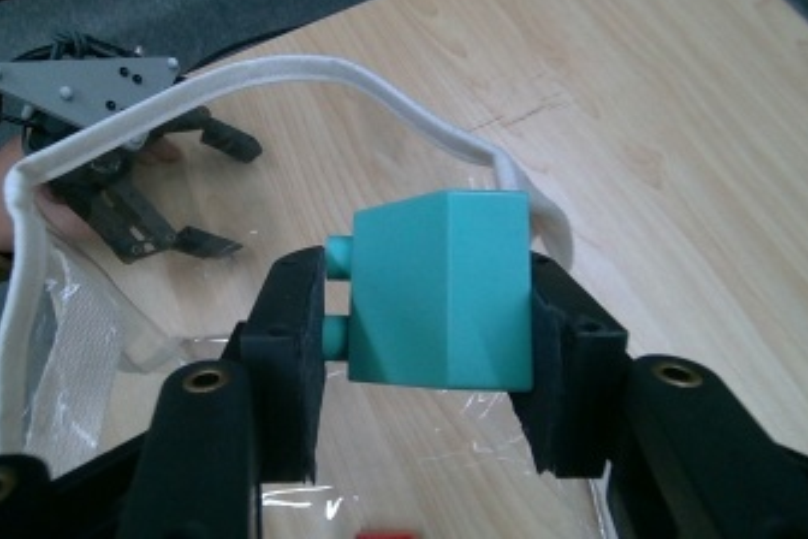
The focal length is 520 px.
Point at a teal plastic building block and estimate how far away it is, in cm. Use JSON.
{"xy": [434, 258], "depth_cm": 8.7}
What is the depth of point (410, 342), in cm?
8.8
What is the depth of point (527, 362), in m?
0.084
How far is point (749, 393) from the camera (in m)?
0.306
